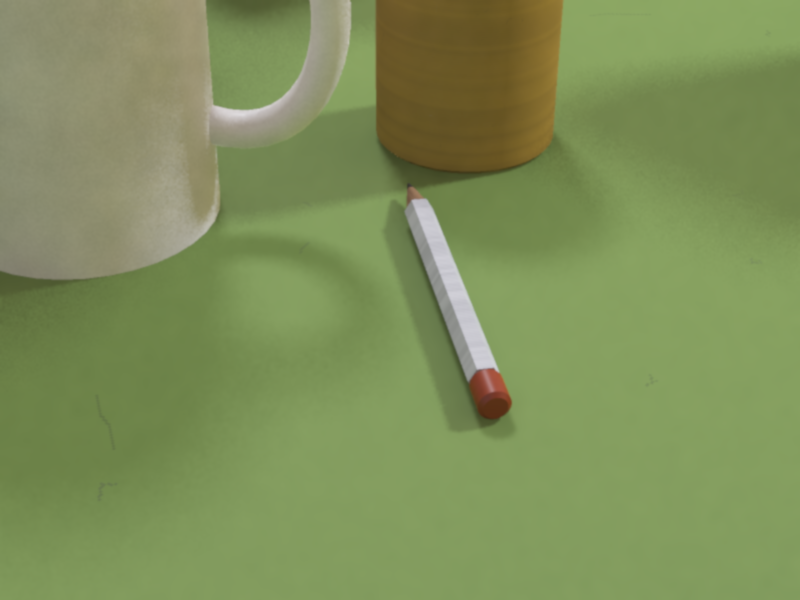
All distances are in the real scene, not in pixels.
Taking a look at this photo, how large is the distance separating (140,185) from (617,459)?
0.136m

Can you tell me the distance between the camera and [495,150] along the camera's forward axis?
39.0 cm

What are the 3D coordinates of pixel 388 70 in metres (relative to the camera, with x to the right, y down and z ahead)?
(-0.003, -0.065, 0.389)

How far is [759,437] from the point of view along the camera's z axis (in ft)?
0.978

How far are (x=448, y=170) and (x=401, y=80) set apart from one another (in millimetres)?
29

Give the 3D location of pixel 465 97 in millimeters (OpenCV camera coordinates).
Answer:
(18, -56, 380)

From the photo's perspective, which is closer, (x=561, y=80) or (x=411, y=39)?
(x=411, y=39)

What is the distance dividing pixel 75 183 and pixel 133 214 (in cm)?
1.7

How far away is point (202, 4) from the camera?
1.124ft

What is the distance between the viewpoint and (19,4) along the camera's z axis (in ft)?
1.006

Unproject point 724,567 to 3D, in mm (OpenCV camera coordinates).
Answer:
(63, 52, 266)

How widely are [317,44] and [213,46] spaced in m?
0.131

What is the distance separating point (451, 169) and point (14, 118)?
126mm

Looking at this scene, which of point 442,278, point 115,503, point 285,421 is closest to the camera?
point 115,503

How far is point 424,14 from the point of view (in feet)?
1.214

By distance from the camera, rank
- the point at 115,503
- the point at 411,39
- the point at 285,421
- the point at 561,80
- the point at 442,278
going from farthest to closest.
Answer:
the point at 561,80 → the point at 411,39 → the point at 442,278 → the point at 285,421 → the point at 115,503

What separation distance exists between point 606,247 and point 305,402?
10.0cm

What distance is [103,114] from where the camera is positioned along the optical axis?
12.82 inches

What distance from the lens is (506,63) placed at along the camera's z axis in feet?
1.234

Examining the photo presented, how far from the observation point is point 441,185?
0.389 meters

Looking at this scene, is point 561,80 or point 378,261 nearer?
point 378,261

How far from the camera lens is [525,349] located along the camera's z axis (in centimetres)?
32.4
